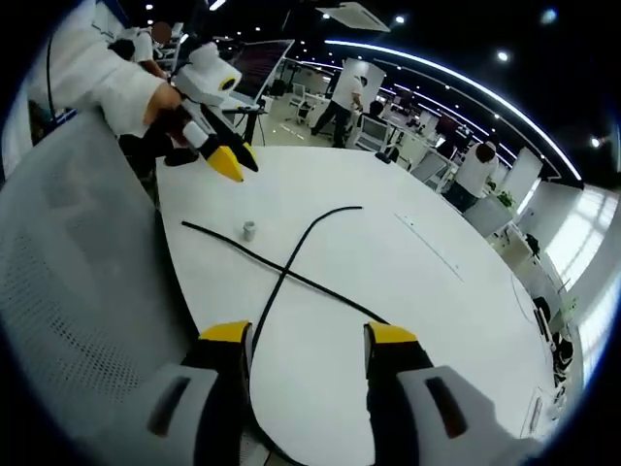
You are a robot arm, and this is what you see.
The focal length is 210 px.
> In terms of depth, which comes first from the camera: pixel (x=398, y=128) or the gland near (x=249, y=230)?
I'd say the gland near (x=249, y=230).
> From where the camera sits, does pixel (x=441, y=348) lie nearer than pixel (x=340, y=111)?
yes
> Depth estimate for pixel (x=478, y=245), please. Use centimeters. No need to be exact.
72 cm, roughly.
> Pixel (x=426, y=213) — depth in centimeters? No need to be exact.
Somewhere near 71 cm.
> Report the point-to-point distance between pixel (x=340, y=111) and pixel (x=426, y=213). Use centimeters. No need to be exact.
My estimate is 319 cm.
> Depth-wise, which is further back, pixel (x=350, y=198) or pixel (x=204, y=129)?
Pixel (x=350, y=198) is further away.
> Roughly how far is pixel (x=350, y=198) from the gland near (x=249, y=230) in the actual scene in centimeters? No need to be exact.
It comes to 33 cm.
